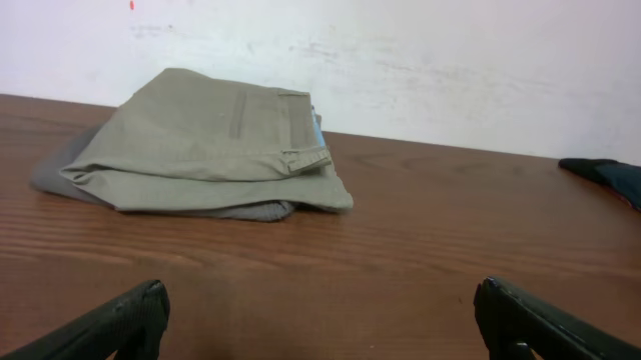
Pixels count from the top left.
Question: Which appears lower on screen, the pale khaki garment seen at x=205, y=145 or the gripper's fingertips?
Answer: The gripper's fingertips.

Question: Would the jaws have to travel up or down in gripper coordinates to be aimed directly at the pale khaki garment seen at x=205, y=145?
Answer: Down.

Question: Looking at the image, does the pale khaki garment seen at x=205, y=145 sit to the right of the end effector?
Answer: No.

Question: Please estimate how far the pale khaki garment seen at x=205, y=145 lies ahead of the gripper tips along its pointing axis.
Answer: Roughly 11.4 in.

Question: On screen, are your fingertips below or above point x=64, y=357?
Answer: Above.

